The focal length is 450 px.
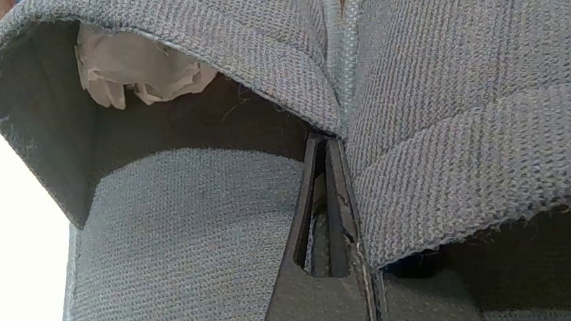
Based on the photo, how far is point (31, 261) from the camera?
0.763 metres

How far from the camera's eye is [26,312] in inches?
28.47

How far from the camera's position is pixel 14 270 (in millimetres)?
756

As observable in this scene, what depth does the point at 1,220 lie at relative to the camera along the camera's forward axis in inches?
31.46

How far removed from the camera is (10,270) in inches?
29.76
